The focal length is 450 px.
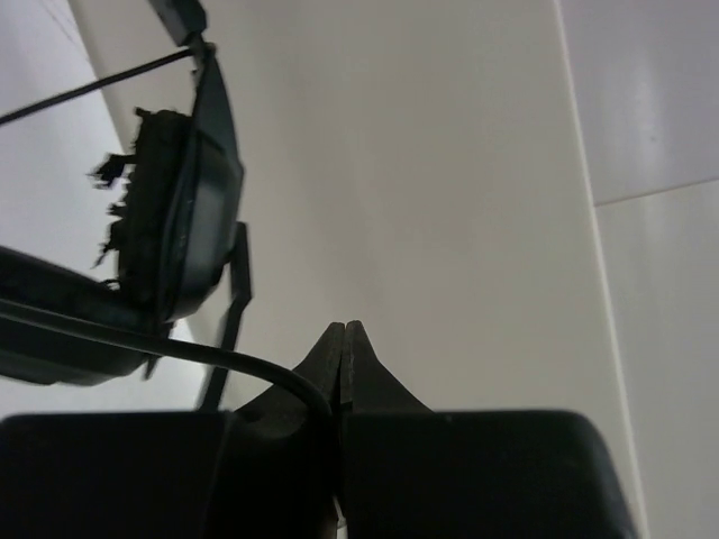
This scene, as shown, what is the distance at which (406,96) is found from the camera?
1.613 ft

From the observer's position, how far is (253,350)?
25.50 inches

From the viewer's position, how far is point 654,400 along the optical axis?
21.54 inches

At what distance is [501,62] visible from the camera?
464 mm

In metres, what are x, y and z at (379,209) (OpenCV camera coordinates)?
(0.021, -0.076, 0.537)

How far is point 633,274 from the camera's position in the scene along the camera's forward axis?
51.0 cm

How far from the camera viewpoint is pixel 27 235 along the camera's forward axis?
44.1 centimetres

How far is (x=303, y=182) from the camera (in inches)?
21.62

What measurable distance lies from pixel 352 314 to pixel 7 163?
407 mm

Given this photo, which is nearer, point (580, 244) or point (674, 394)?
point (580, 244)

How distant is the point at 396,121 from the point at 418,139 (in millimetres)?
33

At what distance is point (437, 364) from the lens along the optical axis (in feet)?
1.91

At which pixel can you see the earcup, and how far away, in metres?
[185,215], 0.179 metres

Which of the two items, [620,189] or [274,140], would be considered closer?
[620,189]

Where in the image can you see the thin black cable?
(242, 362)

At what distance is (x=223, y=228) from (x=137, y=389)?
428 millimetres

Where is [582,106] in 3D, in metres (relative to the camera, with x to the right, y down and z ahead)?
(0.236, -0.178, 0.470)

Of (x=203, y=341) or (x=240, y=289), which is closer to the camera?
(x=240, y=289)

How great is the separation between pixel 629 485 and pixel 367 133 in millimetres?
560
